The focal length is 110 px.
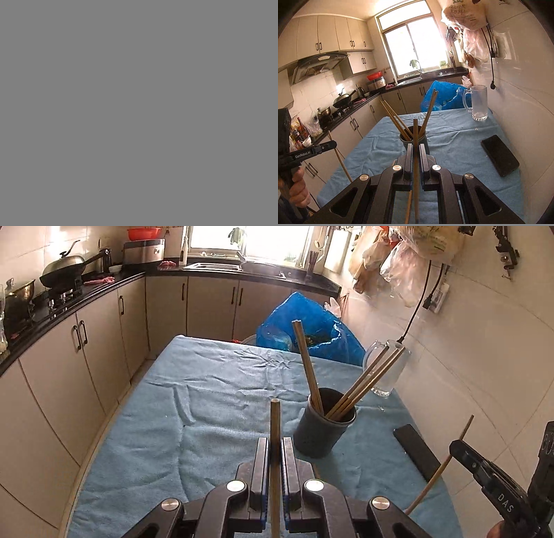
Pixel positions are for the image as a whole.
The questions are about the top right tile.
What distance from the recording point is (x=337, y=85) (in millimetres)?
1399

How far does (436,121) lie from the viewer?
53.1 cm

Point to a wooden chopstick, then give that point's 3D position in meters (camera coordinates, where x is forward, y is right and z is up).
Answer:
(415, 155), at (0.118, 0.002, -0.042)

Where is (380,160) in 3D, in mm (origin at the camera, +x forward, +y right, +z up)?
(385, -133, -164)

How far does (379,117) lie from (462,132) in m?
1.473

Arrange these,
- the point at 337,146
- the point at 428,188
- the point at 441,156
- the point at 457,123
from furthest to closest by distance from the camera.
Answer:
the point at 337,146, the point at 457,123, the point at 441,156, the point at 428,188

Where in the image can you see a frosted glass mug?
[479, 103]

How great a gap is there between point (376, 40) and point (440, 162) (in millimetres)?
2468

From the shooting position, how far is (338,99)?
1.160 meters

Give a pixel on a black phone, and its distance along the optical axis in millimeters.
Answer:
(499, 155), 232 millimeters

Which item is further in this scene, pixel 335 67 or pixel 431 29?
pixel 431 29

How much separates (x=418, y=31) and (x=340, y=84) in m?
1.769

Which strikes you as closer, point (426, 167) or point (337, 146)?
point (426, 167)

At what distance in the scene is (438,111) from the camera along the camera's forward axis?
2.011 feet

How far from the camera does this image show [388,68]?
2000mm

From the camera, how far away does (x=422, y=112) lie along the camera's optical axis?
818 millimetres

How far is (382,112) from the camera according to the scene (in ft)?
5.688

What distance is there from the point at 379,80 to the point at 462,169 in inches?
68.85

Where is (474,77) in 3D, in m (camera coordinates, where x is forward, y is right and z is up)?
(0.957, 0.665, 0.459)

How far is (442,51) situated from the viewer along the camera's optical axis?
1.653 m
